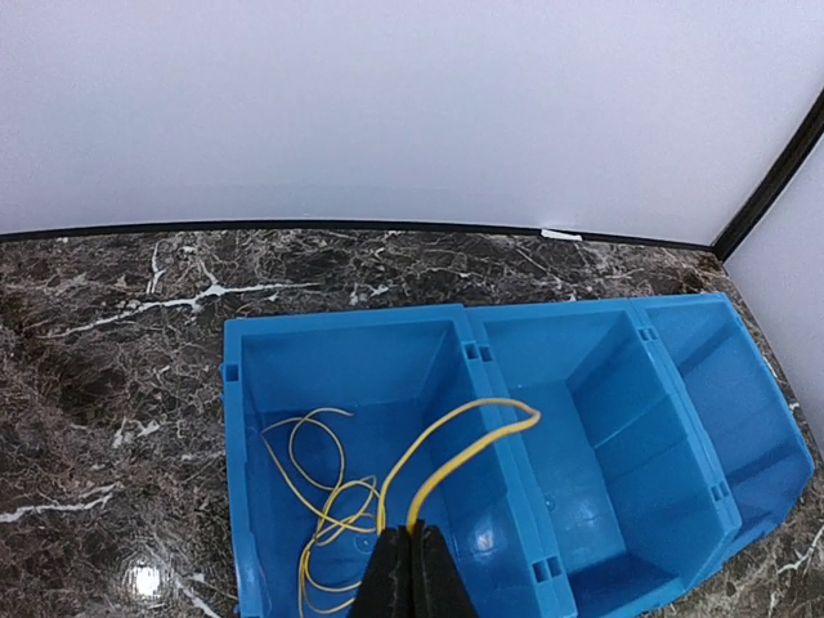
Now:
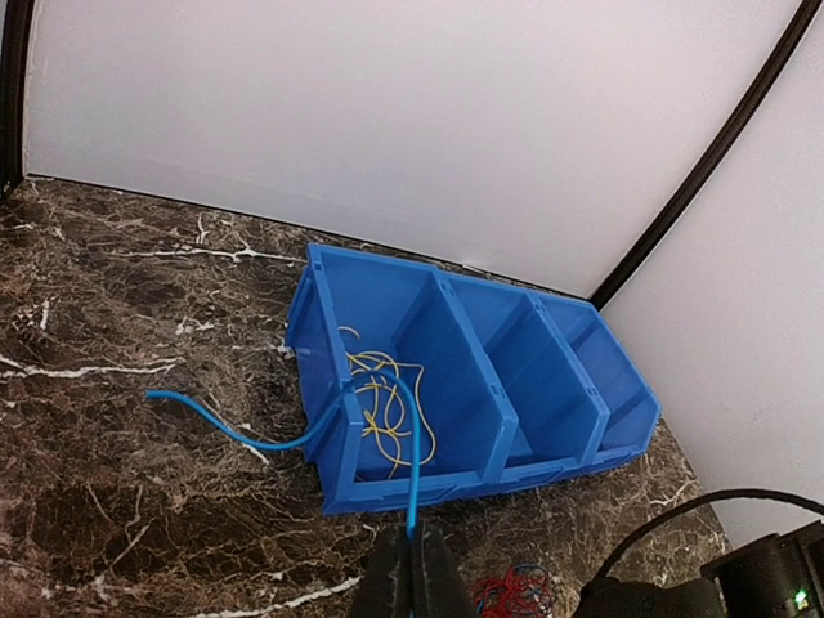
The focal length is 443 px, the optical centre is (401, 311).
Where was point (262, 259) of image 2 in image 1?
[232, 298]
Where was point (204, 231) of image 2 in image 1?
[158, 271]
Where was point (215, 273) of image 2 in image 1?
[166, 338]
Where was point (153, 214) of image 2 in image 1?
[99, 261]
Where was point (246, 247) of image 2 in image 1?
[212, 283]
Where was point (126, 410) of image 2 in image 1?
[64, 562]
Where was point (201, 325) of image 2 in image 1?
[144, 427]
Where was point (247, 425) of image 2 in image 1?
[200, 576]
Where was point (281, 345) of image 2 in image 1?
hidden
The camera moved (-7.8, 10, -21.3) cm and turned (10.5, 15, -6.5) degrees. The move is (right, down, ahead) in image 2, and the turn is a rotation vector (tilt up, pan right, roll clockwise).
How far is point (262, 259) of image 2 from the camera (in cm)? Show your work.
Same point in image 1: (232, 298)
Lens distortion: too large to triangulate
Estimated depth: about 55.4 cm
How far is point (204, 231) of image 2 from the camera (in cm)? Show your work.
Same point in image 1: (158, 271)
Lens distortion: too large to triangulate
Estimated depth: about 53.9 cm
